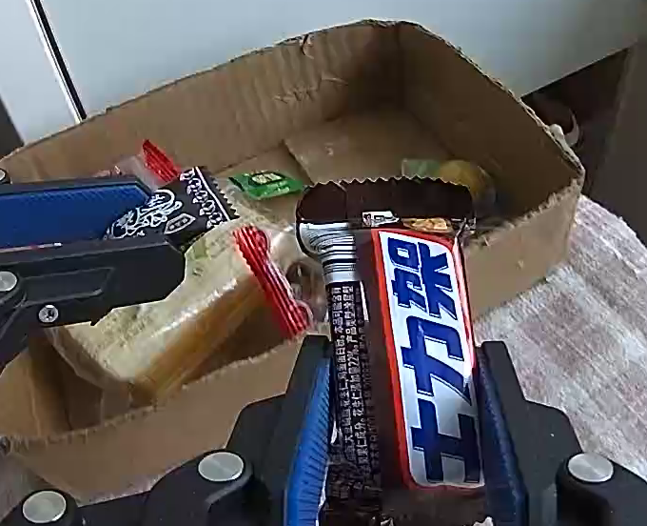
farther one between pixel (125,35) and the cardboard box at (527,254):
Pixel (125,35).
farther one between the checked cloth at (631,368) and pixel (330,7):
Pixel (330,7).
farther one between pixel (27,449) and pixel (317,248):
Pixel (27,449).
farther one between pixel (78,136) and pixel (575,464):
Pixel (78,136).
